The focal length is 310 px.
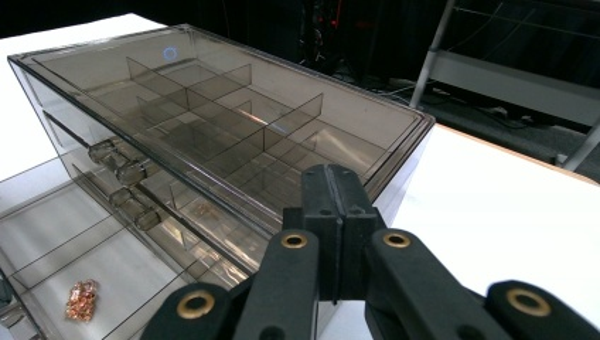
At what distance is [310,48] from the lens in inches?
74.31

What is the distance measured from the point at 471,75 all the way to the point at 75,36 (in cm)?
160.9

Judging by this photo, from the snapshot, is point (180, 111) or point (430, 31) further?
point (430, 31)

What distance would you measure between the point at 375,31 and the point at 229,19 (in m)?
0.84

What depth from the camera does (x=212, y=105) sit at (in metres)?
0.23

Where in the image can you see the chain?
(82, 299)

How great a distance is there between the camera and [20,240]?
21.3 cm

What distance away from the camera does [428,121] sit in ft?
0.59

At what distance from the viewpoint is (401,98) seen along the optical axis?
6.354 ft

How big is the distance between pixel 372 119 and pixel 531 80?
1633mm

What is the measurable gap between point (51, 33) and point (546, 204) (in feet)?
2.36

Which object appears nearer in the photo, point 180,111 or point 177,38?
point 180,111

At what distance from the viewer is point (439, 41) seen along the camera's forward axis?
1469mm

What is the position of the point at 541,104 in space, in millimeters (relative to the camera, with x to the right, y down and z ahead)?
(1130, -307, 1426)

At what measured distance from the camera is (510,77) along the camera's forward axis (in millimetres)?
1433

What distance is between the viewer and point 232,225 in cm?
10.8

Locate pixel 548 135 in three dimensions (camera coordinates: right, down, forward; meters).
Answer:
(1.462, -0.203, 1.792)

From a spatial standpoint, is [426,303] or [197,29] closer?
[426,303]
